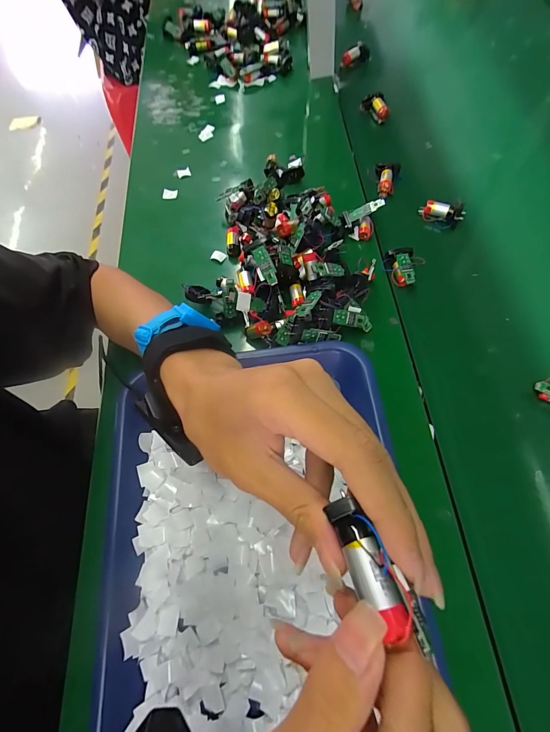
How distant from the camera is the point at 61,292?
276mm

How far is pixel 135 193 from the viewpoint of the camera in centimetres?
49.8

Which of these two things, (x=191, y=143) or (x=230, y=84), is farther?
(x=230, y=84)

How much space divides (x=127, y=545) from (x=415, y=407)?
30.1 cm

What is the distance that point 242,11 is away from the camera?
25.38 inches

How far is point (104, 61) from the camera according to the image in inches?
42.57

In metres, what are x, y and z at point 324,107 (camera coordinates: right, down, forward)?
(0.081, -0.425, 0.562)

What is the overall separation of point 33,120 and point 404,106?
2472 mm

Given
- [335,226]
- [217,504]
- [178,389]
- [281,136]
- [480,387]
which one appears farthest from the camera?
[281,136]

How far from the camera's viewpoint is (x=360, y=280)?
367 mm

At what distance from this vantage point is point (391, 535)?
0.383 feet

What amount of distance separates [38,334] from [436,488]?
36.6 cm

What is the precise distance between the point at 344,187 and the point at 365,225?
0.103 m

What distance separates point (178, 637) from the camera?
277 millimetres

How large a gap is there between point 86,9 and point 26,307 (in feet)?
4.294

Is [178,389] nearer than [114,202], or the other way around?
[178,389]

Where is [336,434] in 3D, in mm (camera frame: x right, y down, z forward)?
(23, 25, 126)

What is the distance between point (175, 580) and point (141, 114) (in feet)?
2.314

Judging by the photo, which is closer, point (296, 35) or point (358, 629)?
point (358, 629)

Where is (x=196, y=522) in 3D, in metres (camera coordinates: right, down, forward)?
(-0.071, 0.141, 0.307)

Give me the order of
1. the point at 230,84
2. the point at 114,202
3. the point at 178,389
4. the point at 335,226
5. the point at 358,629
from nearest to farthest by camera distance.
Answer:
the point at 358,629 < the point at 178,389 < the point at 335,226 < the point at 230,84 < the point at 114,202

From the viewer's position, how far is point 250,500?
1.024 ft

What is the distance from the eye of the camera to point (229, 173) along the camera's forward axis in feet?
1.685
